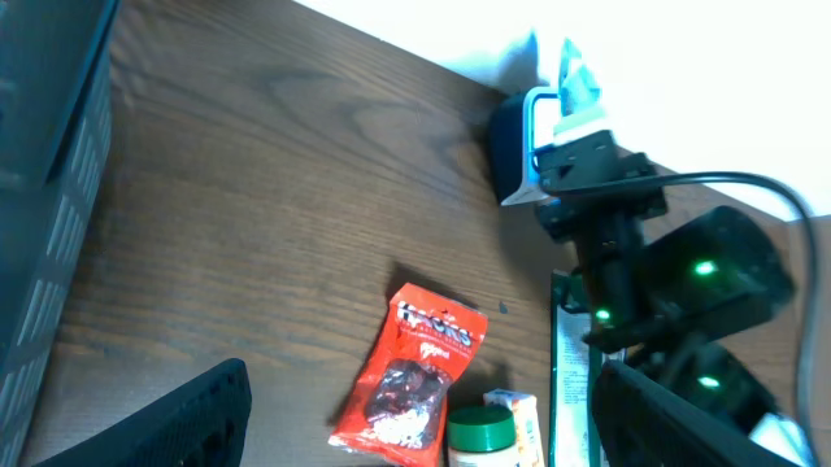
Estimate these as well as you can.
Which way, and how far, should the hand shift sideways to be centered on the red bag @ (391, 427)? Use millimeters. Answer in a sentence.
The TCP must translate sideways to align with the red bag @ (391, 427), by 24 mm to the left.
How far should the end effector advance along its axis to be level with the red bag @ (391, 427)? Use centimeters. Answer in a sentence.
Looking down the gripper's axis, the fingertips are behind the red bag @ (391, 427) by 18.6 cm.
